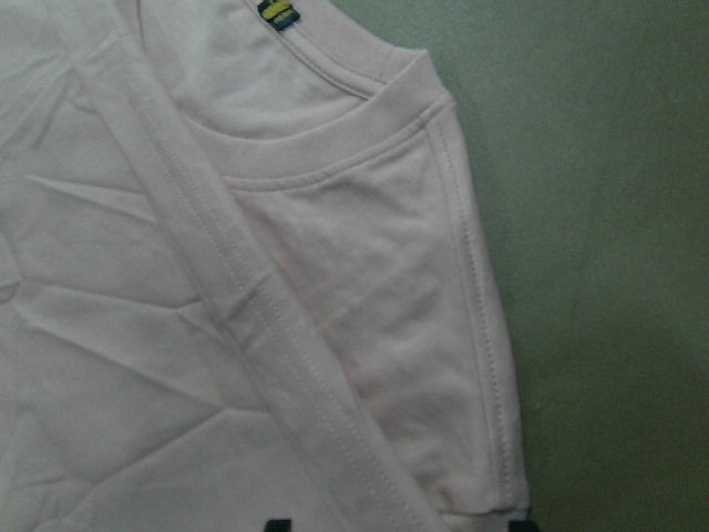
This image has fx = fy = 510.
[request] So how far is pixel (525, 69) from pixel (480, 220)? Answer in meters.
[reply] 0.056
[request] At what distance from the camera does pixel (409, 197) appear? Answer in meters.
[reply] 0.178
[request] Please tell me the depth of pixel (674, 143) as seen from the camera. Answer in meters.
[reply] 0.163
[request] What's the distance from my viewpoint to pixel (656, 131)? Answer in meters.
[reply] 0.165
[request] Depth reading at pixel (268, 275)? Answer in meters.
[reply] 0.184
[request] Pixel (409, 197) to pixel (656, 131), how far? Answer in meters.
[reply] 0.082
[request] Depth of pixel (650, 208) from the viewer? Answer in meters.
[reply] 0.161
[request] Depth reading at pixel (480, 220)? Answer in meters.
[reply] 0.172
